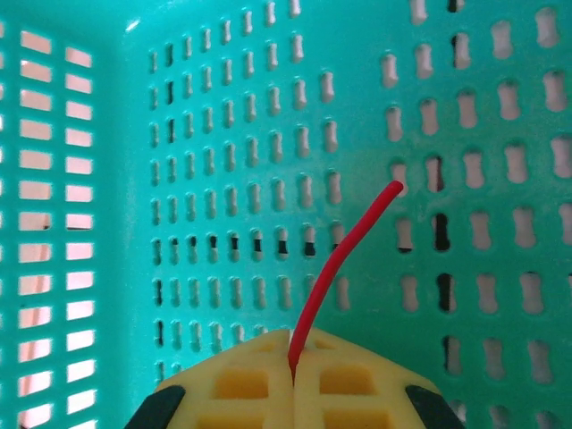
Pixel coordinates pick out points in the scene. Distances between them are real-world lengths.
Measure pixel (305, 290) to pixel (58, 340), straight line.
They're about 8.6 centimetres apart.
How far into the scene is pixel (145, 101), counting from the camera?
Estimated at 13.7 centimetres.
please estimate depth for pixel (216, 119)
Around 12.3 centimetres.
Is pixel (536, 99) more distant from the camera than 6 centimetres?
yes
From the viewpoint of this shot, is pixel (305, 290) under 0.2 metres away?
yes
